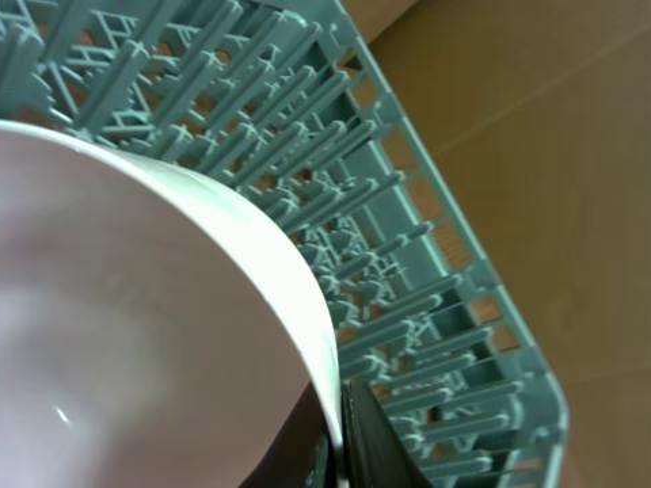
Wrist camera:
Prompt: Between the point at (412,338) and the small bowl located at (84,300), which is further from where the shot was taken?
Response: The point at (412,338)

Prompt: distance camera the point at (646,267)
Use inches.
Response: 20.3 in

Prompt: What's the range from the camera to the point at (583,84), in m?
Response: 0.521 m

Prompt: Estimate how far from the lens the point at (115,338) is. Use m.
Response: 0.139 m

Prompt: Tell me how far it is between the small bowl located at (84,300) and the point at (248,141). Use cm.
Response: 22.4 cm

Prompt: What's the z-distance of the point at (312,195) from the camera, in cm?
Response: 39.4 cm

